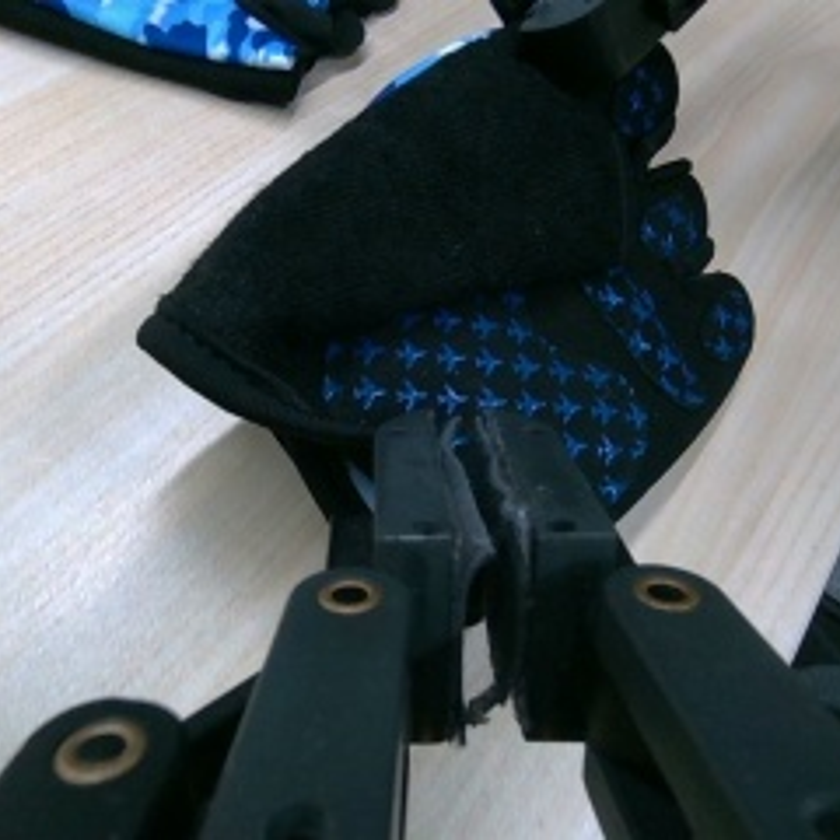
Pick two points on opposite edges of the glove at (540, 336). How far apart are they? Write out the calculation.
Real size: about 7.1 cm
Opposite edges: (339, 135), (668, 464)
Apparent size = sqrt((668 - 339)^2 + (464 - 135)^2) = 465 px
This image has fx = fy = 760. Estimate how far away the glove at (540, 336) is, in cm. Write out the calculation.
Distance = focal length * real size / apparent size = 760 * 7.1 / 465 = 11.6 cm
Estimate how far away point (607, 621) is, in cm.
6.0
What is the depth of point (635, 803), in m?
0.062
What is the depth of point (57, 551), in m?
0.118
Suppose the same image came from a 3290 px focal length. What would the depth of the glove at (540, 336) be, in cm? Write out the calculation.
Distance = focal length * real size / apparent size = 3290 * 7.1 / 465 = 50.2 cm
